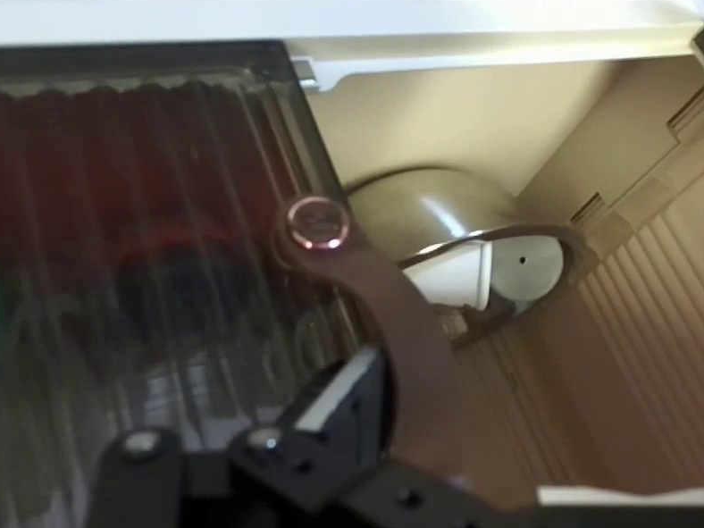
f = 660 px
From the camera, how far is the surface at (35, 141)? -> 17.8 centimetres
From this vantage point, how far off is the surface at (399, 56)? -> 21.1 centimetres
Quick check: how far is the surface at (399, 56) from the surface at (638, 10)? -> 11.0 centimetres
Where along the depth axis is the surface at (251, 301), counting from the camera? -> 17.0 centimetres
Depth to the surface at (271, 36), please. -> 19.4 centimetres
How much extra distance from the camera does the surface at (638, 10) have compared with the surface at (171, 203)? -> 7.1 centimetres
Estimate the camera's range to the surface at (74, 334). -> 15.9 centimetres
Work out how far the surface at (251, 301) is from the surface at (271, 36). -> 7.9 centimetres
